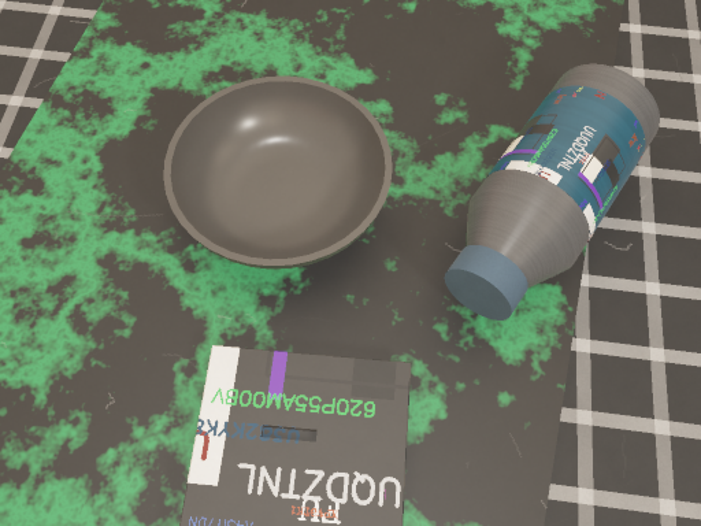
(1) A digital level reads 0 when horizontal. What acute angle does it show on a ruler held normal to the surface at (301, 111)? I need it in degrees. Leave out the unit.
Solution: 38
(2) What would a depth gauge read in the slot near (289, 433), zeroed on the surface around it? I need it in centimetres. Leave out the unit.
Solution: 0.3
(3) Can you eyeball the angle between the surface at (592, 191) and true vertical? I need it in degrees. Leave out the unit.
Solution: 50
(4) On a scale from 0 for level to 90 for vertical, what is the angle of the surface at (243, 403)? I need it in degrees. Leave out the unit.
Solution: 0
